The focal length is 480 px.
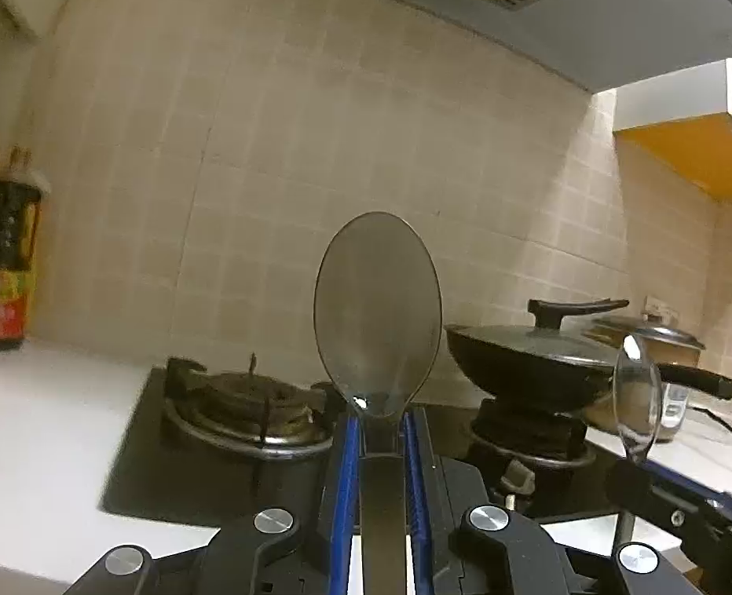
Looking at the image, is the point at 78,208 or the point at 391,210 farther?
the point at 391,210

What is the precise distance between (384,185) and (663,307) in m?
0.87

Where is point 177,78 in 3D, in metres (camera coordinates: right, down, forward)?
(-0.329, -0.380, 0.735)

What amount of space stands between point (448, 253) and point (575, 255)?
13.27 inches

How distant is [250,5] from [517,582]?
3.071ft

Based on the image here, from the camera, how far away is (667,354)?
0.83 meters

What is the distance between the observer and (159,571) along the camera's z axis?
69 mm

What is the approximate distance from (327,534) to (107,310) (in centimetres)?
79.2

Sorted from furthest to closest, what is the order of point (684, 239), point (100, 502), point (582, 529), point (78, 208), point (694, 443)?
point (684, 239), point (694, 443), point (78, 208), point (582, 529), point (100, 502)

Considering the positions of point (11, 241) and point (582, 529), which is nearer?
point (582, 529)

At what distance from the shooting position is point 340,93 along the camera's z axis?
2.723 ft

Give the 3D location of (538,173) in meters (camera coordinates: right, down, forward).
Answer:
(0.374, -0.272, 0.985)

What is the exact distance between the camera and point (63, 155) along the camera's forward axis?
685mm

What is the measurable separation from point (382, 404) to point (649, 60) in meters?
1.02

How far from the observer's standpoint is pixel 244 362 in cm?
82.8

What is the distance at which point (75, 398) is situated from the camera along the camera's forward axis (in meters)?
0.49

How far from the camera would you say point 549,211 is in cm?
100.4

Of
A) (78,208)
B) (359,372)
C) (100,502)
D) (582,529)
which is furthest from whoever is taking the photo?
(78,208)

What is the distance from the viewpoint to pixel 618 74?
2.921ft

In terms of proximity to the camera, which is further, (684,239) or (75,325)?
(684,239)

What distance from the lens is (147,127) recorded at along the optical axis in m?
0.73

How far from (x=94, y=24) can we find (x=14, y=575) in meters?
0.85

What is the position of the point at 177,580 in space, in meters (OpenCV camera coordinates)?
(-0.033, 0.048, 0.068)
